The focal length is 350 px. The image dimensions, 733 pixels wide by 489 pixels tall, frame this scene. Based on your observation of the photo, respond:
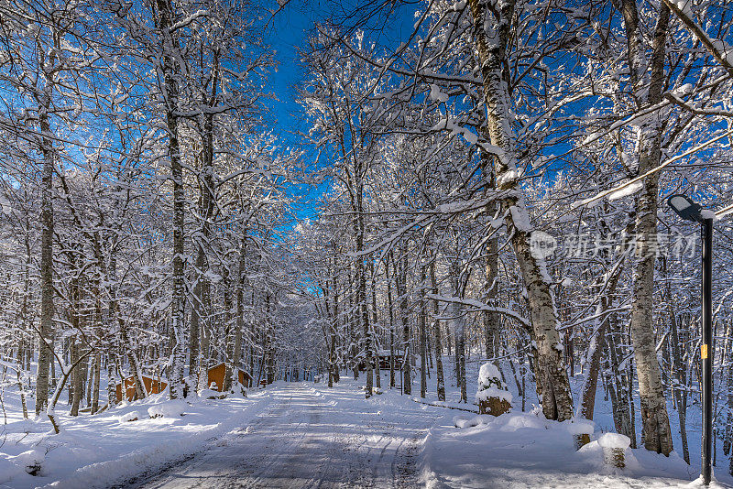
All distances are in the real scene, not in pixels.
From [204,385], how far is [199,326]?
257cm

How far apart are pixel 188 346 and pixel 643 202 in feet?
44.3

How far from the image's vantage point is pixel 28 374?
962cm

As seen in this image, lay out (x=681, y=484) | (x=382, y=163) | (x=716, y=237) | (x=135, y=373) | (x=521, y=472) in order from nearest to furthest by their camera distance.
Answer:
(x=681, y=484)
(x=521, y=472)
(x=716, y=237)
(x=135, y=373)
(x=382, y=163)

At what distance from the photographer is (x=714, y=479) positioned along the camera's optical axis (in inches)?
129

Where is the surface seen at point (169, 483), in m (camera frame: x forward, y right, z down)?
(4.05, -2.27, 2.76)

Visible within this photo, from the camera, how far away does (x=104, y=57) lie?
4391 mm

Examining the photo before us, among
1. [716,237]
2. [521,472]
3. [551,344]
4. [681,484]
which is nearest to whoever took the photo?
[681,484]

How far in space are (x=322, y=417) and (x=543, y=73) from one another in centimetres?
964

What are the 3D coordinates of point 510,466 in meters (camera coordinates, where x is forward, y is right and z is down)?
(4.00, 1.64, 2.52)

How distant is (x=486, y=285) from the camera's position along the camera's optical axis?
7734mm

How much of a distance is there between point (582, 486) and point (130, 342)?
10.6 meters

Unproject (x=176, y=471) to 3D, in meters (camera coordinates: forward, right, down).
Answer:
(4.57, -2.47, 2.94)

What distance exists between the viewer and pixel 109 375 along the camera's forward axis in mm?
15312

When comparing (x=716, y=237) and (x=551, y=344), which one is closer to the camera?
(x=551, y=344)

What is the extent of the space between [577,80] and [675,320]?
14.1 meters

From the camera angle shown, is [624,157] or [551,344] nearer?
[551,344]

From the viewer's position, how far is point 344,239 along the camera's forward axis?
684 inches

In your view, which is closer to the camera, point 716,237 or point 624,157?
point 624,157

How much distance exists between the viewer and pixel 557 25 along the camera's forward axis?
5348 millimetres

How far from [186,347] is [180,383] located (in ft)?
7.41

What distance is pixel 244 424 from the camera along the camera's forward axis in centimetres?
839

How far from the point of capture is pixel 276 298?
68.7 feet
